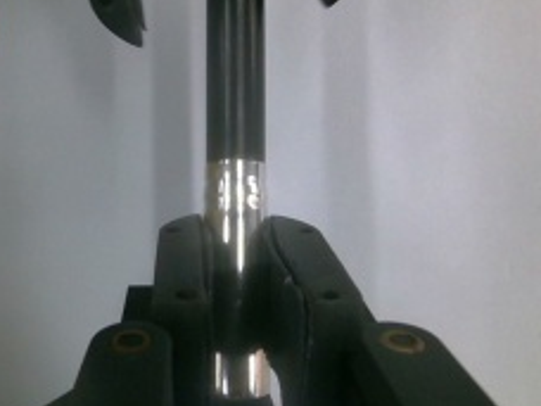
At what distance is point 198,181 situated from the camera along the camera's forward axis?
0.165m

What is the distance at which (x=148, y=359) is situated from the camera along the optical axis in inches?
2.47

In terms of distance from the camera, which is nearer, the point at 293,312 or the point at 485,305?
the point at 293,312

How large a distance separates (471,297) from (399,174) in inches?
1.71

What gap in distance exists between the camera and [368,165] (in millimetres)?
171

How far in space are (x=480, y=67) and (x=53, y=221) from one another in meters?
0.146

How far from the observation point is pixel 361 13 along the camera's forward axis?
0.178 meters

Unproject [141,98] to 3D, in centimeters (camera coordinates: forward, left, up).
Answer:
(16.7, 4.3, 3.4)

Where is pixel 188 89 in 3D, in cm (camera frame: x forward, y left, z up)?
(16.9, 2.7, 3.7)

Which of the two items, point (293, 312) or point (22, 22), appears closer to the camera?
point (293, 312)

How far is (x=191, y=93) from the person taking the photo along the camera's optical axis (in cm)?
16.9

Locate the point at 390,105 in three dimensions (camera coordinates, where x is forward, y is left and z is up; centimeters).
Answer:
(17.4, -3.7, 3.1)

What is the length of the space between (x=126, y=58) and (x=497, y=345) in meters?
0.148

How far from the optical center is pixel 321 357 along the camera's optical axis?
7.4 cm

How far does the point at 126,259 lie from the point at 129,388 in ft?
0.346

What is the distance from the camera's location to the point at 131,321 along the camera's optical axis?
7.0cm

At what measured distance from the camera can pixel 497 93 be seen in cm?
17.8

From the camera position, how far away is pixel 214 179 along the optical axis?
0.324 feet

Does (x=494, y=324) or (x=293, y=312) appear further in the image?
(x=494, y=324)

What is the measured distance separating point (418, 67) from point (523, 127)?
3.7 centimetres
